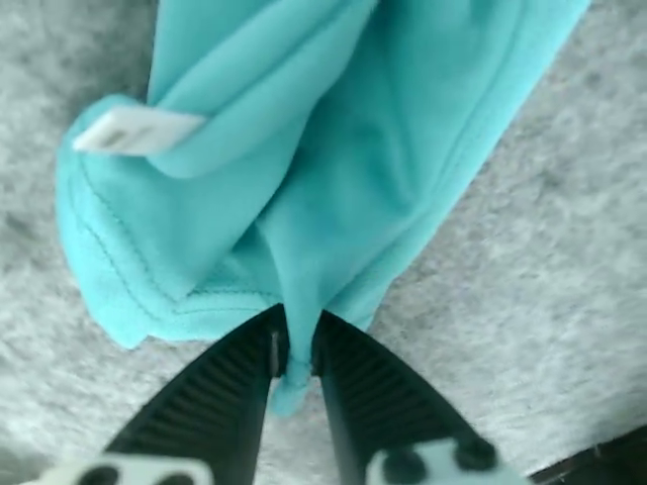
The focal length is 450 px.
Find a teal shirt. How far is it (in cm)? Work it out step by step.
Position in the image: (344, 153)
Opposite edges: (155, 33), (436, 228)
Apparent size = sqrt((436 - 155)**2 + (228 - 33)**2) = 342 px
Actual size ~ 8.3 cm
Distance = focal length * actual size / apparent size = 450 * 8.3 / 342 = 10.9 cm
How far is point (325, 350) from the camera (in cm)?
11.4
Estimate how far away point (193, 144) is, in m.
0.094
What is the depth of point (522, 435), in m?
0.207
